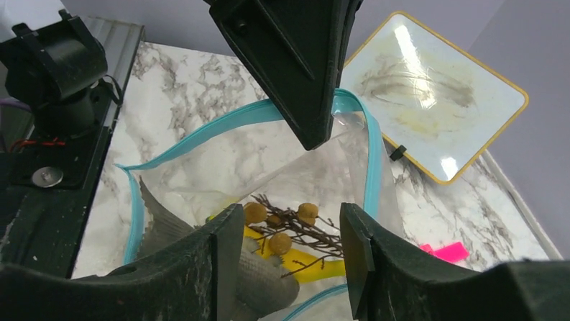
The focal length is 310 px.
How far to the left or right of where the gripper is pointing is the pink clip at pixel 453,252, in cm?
23.2 cm right
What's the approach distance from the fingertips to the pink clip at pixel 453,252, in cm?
12.1 cm
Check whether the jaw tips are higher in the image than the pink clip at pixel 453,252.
yes
